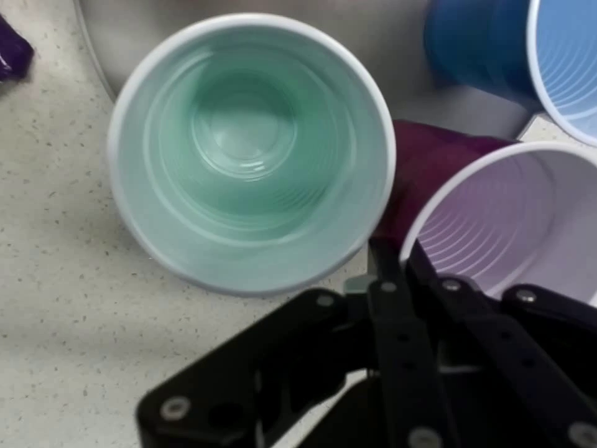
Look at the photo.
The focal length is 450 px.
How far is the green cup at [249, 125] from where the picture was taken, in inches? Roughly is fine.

10 in or so.

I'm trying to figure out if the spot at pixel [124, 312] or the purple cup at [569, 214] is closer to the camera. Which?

The purple cup at [569, 214], it seems.

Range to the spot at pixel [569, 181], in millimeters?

172 mm.

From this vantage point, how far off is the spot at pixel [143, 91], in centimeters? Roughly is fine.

Approximately 14 cm.

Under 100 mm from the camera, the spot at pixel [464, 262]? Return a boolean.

false

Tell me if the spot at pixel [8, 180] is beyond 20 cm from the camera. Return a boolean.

true

